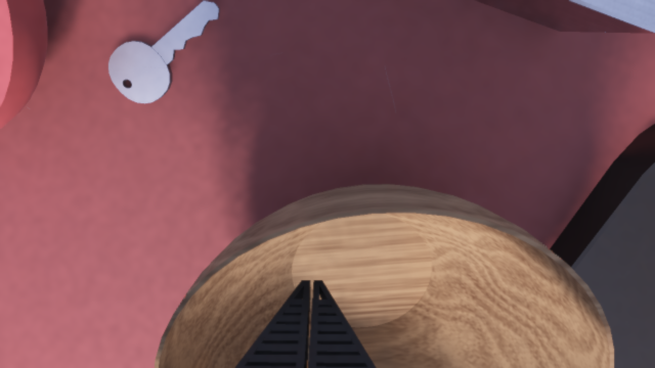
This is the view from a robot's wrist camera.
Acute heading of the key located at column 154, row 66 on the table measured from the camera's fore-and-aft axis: 46 deg
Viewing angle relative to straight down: 23 deg
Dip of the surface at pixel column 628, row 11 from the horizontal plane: 1 deg
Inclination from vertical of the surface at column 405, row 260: 90 deg
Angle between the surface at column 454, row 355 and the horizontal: 56 deg
